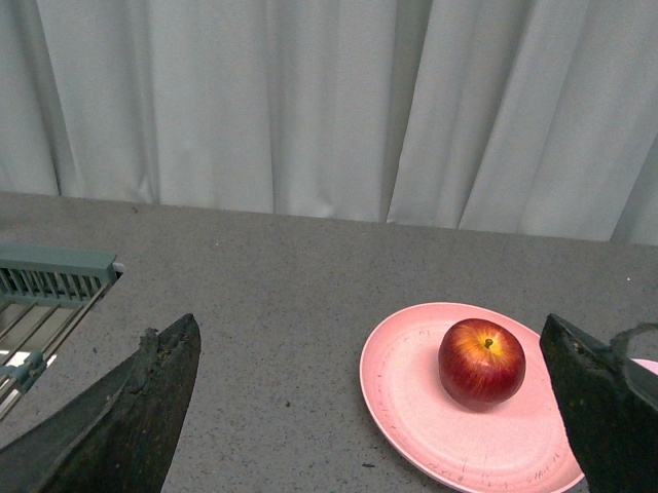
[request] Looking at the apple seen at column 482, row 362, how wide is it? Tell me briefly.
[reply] To grasp the apple seen at column 482, row 362, the gripper must open about 8.0 centimeters.
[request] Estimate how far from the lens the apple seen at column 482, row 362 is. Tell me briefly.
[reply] The apple seen at column 482, row 362 is at a depth of 37.2 centimeters.
